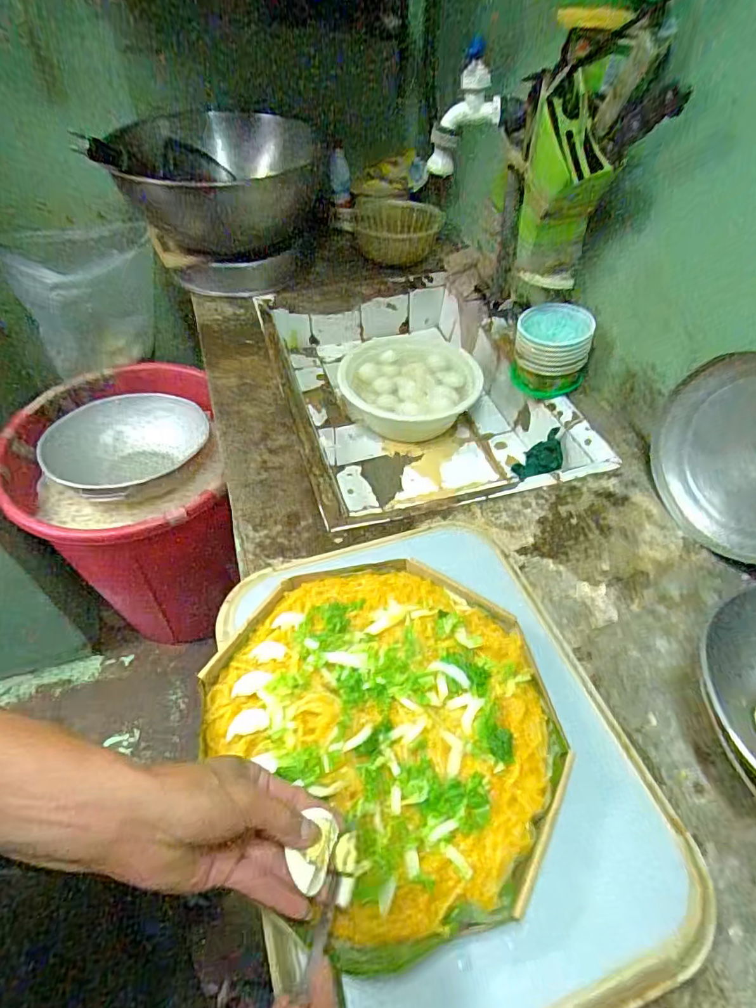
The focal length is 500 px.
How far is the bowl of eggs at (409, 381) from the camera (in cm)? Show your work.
Opposite edges: (337, 387), (483, 387)
Actual size ≈ 27.9 cm
Apparent size = 483 - 337 = 146 px
Distance = focal length × actual size / apparent size = 500 × 27.9 / 146 = 95.5 cm
